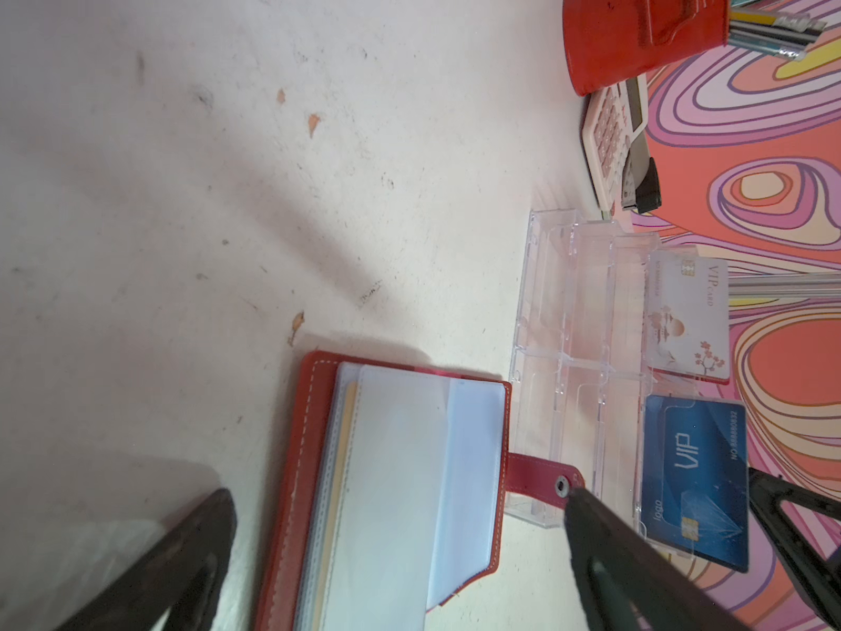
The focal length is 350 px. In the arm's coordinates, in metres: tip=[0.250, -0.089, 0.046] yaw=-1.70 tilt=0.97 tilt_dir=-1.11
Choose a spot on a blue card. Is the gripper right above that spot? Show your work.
Blue card: at (693, 432)
Going straight down, the gripper lands at: (311, 474)
Error right in the picture ≈ 0.261 m
Error up in the picture ≈ -0.033 m (measured in the arm's xy plane; from this camera angle, the point appears above the landing spot)
Picture right, in the arm's axes = (cos(yaw), sin(yaw)) = (cos(-1.70), sin(-1.70)) = (-0.129, -0.992)
Picture up, in the arm's axes = (-sin(yaw), cos(yaw)) = (0.992, -0.129)
Move = error right · picture right + error up · picture up = 0.261 · (-0.129, -0.992) + (-0.033) · (0.992, -0.129) = (-0.066, -0.255) m
New position = tip + move = (0.250, -0.089) + (-0.066, -0.255) = (0.184, -0.344) m
Distance to move = √((-0.066)² + (-0.255)²) = 0.263 m
Lined up (within 0.02 m)? 0.263 ≥ 0.02, so no
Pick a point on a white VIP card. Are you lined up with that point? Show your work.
White VIP card: at (689, 285)
Going straight down, the gripper lands at: (311, 474)
Error right in the picture ≈ 0.278 m
Error up in the picture ≈ 0.069 m
Picture right, in the arm's axes = (cos(yaw), sin(yaw)) = (cos(-1.70), sin(-1.70)) = (-0.129, -0.992)
Picture up, in the arm's axes = (-sin(yaw), cos(yaw)) = (0.992, -0.129)
Move = error right · picture right + error up · picture up = 0.278 · (-0.129, -0.992) + 0.069 · (0.992, -0.129) = (0.033, -0.285) m
New position = tip + move = (0.250, -0.089) + (0.033, -0.285) = (0.283, -0.374) m
Distance to move = √(0.033² + (-0.285)²) = 0.287 m
Lined up (within 0.02 m)? 0.287 ≥ 0.02, so no
